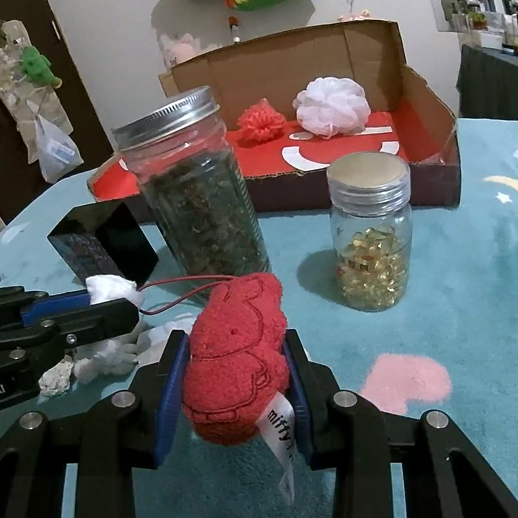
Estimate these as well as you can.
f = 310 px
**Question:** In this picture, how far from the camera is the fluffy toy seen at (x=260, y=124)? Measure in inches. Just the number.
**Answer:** 14.4

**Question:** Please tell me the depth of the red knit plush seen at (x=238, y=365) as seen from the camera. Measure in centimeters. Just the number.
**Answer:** 9.3

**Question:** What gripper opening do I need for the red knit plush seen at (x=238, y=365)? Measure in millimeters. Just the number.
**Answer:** 32

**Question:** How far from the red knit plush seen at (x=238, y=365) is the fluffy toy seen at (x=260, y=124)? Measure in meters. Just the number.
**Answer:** 0.340

